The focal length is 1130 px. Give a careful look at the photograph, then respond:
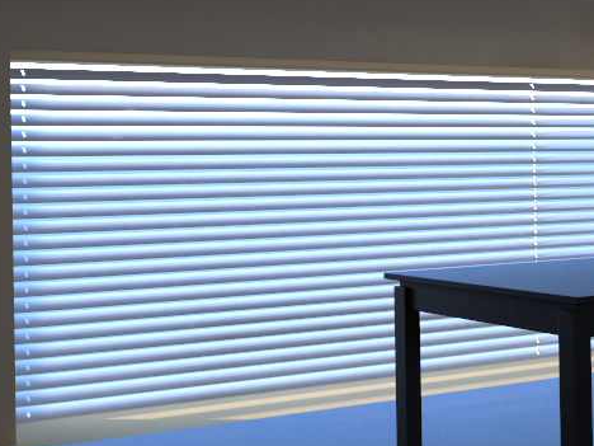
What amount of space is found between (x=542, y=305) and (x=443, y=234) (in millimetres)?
2187

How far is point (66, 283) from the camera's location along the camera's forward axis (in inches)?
175

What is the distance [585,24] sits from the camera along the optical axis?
529 centimetres

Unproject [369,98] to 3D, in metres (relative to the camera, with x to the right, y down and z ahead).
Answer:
(0.33, -0.57, 5.10)

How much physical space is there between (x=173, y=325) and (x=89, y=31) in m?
1.29

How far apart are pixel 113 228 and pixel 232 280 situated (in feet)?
1.92

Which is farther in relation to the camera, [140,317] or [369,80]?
[369,80]

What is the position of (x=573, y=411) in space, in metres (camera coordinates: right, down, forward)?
(0.74, 0.50, 3.07)

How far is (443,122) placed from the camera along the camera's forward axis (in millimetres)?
5325

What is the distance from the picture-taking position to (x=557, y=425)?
4201 millimetres

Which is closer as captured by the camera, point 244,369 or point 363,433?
point 363,433

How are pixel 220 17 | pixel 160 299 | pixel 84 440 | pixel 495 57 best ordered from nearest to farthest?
pixel 84 440 → pixel 220 17 → pixel 160 299 → pixel 495 57

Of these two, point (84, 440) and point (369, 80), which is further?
point (369, 80)

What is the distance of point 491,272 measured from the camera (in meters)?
3.74

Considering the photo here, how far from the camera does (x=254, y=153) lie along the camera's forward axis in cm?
481

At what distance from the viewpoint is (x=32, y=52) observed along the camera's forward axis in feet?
13.3

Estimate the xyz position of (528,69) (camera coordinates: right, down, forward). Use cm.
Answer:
(107, -71, 520)

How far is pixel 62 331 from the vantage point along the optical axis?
14.6 feet

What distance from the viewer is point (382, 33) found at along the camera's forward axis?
186 inches

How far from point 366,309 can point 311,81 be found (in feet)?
3.47

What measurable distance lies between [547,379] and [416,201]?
98 centimetres

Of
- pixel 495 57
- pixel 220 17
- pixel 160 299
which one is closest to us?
pixel 220 17

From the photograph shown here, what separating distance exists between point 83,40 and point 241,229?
1.17 metres
